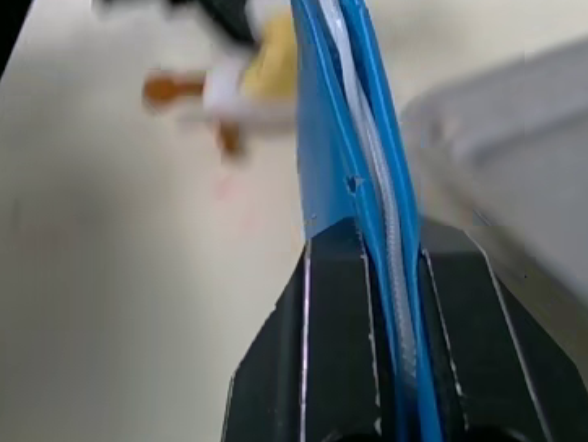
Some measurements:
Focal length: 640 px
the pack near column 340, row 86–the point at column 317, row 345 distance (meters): 0.049
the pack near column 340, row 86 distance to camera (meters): 0.099
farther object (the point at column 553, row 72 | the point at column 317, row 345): point at column 553, row 72
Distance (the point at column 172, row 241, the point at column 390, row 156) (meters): 0.194
